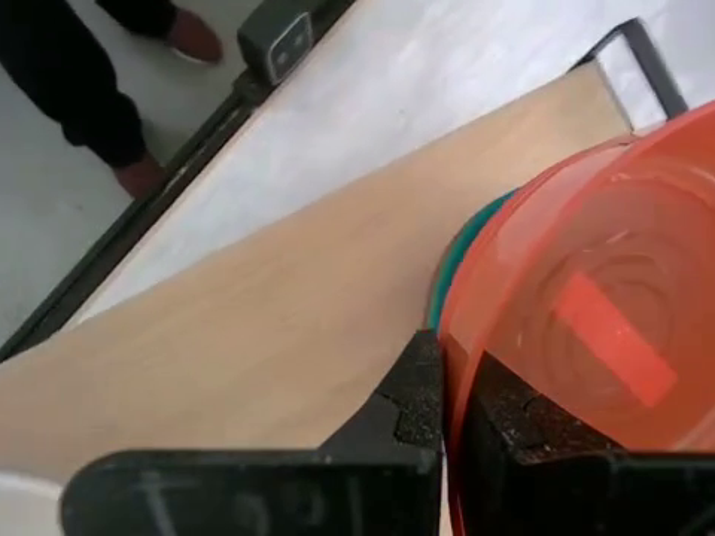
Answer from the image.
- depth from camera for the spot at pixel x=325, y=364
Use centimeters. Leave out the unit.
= 21.8
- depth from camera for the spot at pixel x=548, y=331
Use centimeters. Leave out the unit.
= 13.2
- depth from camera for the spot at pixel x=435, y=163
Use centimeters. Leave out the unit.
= 22.8
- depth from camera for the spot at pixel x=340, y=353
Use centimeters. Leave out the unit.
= 21.9
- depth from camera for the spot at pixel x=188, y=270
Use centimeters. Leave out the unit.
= 21.6
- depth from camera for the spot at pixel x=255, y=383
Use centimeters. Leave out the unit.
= 21.4
